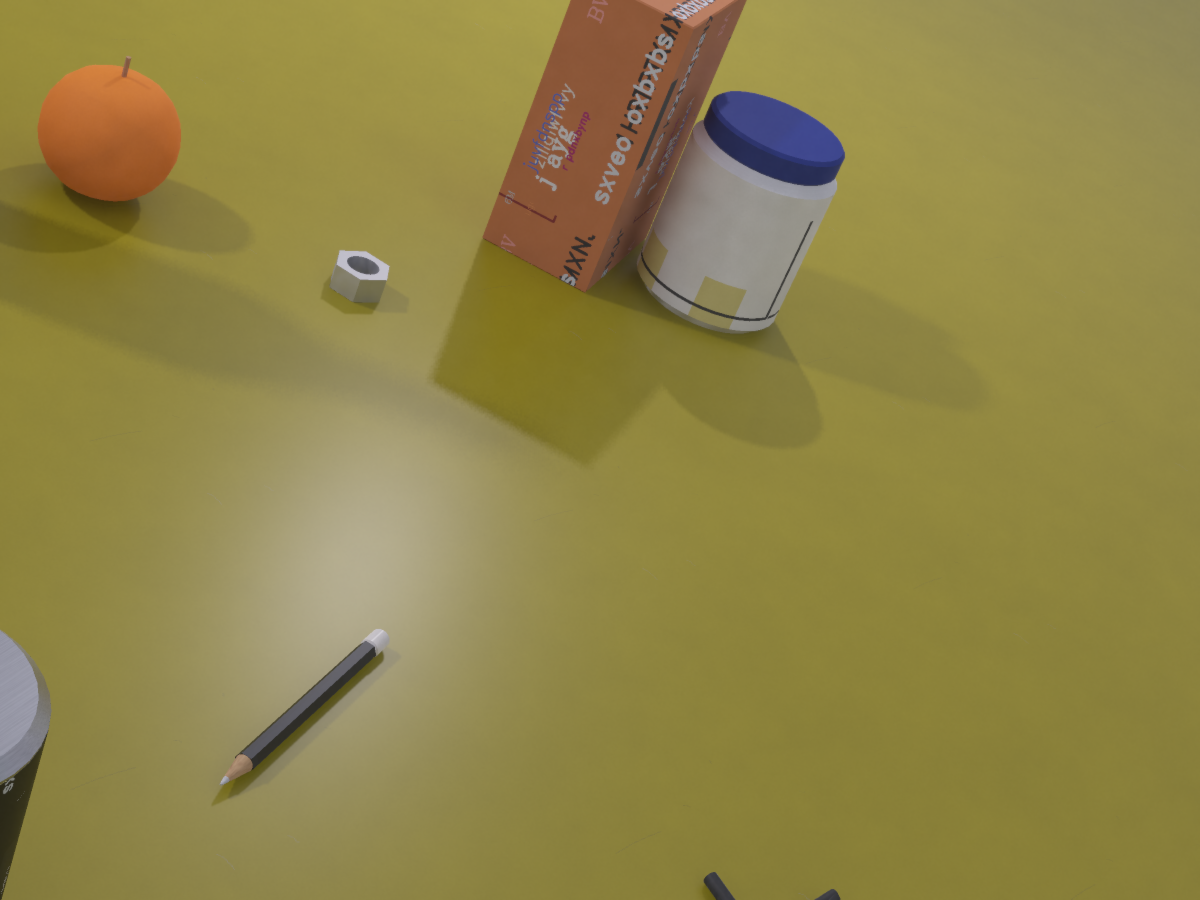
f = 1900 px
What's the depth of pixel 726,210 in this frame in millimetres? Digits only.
1006
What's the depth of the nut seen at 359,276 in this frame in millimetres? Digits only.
929
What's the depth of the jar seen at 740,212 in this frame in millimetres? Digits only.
1004
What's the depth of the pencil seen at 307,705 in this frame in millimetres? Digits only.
679
